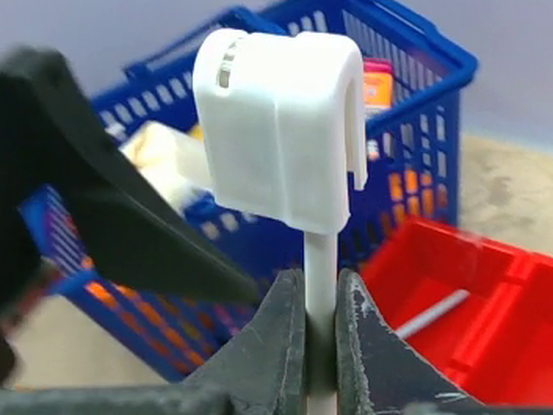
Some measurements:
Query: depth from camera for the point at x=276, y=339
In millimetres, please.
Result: Around 99 millimetres.
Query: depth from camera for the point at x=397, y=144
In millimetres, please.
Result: Around 507 millimetres.
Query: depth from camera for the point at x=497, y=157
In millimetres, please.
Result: Around 702 millimetres.
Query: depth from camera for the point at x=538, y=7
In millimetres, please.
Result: Around 616 millimetres.
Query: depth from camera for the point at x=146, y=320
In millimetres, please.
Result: Around 521 millimetres.
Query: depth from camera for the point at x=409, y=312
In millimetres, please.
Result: Around 579 millimetres.
